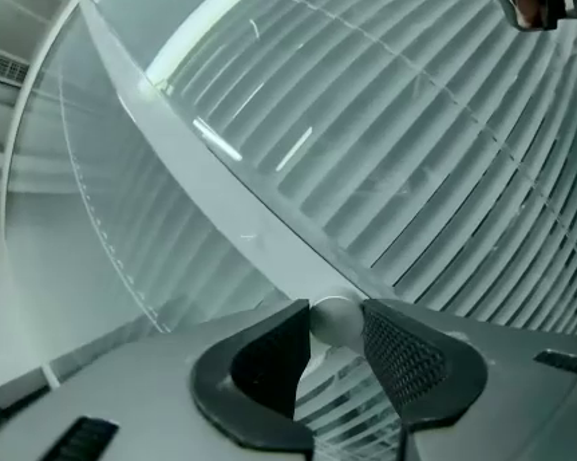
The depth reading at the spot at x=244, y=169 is 0.16m.
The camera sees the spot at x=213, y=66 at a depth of 0.16m.
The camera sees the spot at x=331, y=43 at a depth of 0.13m.
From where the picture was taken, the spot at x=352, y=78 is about 0.13m away.
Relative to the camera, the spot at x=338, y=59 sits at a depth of 0.13m.
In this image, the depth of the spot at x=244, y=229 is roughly 0.14m.
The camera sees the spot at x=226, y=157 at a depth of 0.17m.
